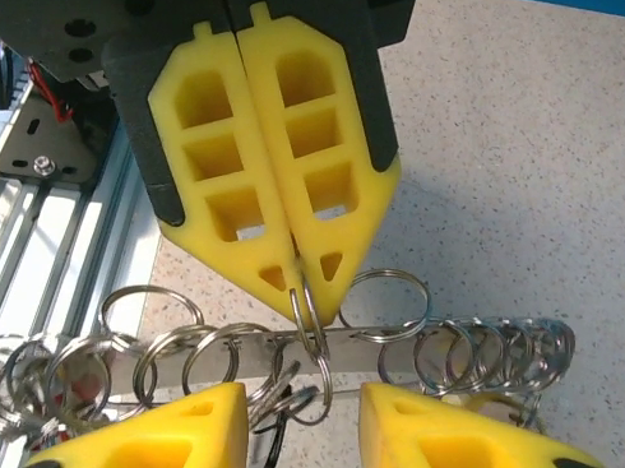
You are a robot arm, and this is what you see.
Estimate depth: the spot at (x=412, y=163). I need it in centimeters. About 42.0 cm.
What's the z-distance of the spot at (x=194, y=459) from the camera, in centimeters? Maybe 6.5 cm.
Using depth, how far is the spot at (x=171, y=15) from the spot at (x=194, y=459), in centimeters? It comes to 8.3 cm.
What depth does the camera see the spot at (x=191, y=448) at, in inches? Roughly 2.7 in.
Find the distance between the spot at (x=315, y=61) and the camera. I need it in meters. Maybe 0.100 m.
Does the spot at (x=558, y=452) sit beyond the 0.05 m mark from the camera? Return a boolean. true
